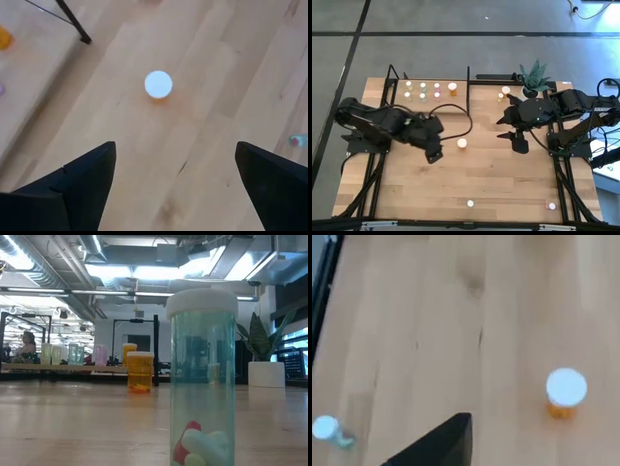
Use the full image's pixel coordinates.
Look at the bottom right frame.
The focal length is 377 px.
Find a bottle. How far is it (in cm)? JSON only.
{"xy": [566, 392], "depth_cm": 41.7}
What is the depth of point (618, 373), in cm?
49.7
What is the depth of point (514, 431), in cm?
46.9
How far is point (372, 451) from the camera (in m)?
0.465
